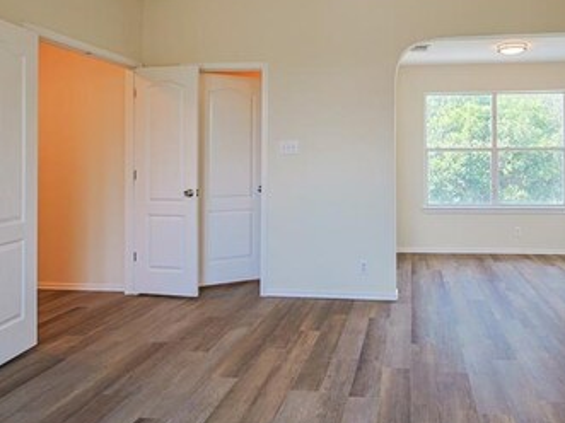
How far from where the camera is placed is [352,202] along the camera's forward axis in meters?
4.39

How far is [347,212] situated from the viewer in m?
4.41

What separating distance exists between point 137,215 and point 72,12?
191 centimetres

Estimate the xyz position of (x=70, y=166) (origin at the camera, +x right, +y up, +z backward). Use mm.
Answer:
(-2057, 482, -4971)

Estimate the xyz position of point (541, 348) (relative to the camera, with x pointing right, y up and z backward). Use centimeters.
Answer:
(178, -93, -317)

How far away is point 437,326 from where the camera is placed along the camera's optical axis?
3.70 metres

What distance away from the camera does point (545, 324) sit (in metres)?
3.60

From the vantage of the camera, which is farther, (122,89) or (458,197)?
(458,197)

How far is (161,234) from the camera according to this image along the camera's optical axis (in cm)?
476

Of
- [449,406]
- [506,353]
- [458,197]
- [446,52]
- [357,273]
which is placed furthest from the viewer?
[458,197]

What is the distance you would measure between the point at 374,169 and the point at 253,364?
2023 mm

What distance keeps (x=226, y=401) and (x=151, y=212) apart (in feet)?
8.05

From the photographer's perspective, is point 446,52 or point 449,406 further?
point 446,52

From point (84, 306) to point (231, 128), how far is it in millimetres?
2093

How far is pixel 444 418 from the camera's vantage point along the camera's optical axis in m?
2.43

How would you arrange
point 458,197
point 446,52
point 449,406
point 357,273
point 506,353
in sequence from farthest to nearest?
point 458,197 > point 446,52 > point 357,273 > point 506,353 > point 449,406

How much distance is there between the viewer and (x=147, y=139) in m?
4.68

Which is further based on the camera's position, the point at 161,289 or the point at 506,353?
the point at 161,289

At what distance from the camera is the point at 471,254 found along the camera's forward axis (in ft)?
20.6

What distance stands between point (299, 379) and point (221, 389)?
449 mm

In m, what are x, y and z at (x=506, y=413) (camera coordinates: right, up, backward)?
(1.15, -1.02, -2.43)

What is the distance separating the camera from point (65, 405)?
9.24 ft

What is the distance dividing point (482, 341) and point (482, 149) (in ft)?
12.1
